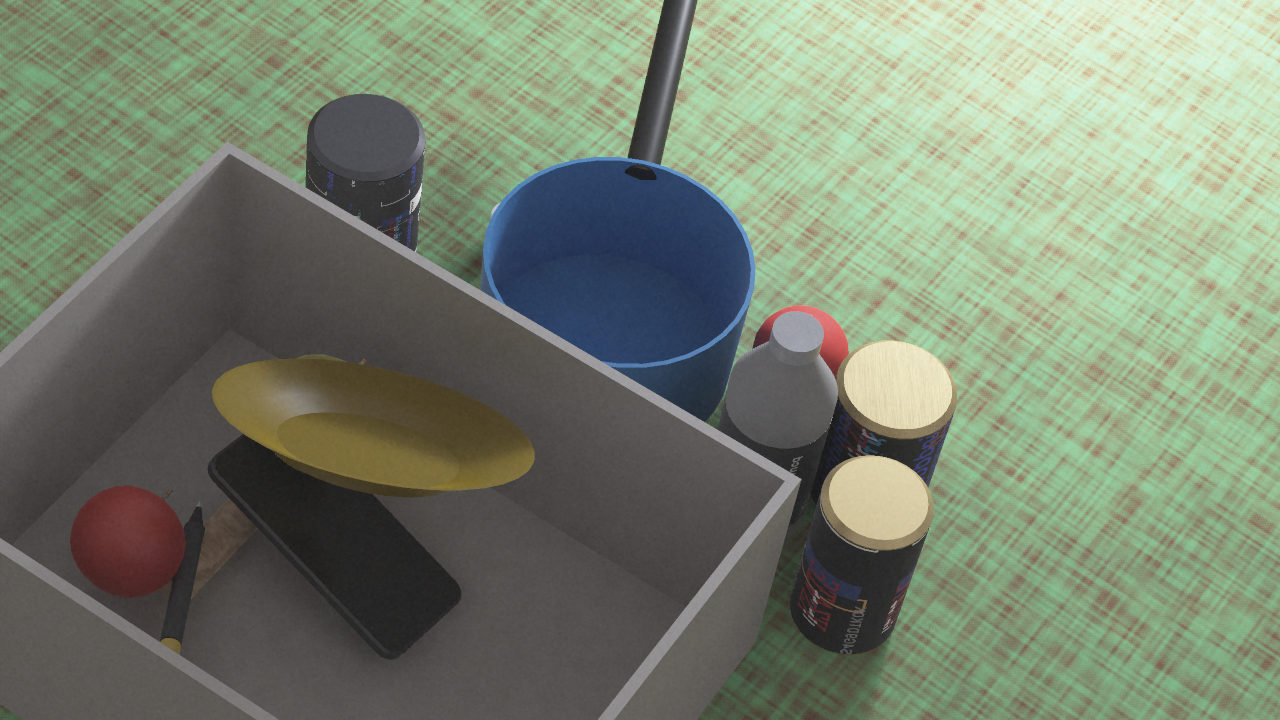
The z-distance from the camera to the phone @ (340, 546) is 1.6 meters.
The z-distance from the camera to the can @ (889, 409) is 1.6 meters.
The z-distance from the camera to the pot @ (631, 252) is 1.8 meters.
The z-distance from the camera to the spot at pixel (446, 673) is 1.6 meters.
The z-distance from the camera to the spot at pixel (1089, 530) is 1.7 meters.
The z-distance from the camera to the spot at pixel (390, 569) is 1.6 meters.
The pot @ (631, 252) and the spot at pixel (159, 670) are 0.5 meters apart.
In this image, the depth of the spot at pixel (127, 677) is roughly 1.4 meters.
